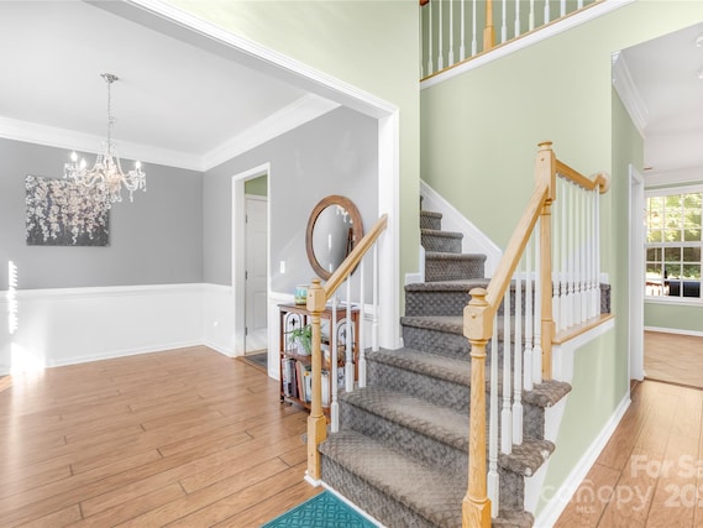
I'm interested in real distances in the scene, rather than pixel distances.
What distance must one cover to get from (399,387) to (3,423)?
3.02 meters

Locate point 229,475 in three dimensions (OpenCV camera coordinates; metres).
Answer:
(-0.70, 1.21, 2.17)

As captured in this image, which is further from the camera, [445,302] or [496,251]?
[496,251]

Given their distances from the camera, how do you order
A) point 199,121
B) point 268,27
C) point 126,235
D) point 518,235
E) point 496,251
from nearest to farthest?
point 518,235
point 268,27
point 496,251
point 199,121
point 126,235

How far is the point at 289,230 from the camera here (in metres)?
3.76

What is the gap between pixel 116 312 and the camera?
475 cm

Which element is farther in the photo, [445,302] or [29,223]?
[29,223]

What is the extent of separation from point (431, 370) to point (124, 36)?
287cm

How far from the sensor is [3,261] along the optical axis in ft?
13.4

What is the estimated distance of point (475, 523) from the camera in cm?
134

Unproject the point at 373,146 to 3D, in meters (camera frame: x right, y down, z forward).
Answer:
(0.17, -0.89, 2.84)

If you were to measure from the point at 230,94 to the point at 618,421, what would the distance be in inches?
160

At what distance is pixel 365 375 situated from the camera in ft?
7.65

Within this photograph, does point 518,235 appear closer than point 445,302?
Yes

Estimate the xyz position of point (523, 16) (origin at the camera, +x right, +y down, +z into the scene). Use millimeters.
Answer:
(1400, -2010, 3007)

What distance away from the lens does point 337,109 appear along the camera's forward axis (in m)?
3.18

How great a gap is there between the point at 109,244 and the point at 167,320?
1199mm

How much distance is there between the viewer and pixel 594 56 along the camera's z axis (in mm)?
2434

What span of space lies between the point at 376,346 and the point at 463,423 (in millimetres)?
754

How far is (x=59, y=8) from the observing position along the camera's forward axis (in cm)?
226

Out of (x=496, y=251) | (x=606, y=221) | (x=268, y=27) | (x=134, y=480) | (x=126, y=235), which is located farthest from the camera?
(x=126, y=235)

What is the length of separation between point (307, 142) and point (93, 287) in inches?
126

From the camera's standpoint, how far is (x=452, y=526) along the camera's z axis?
141cm
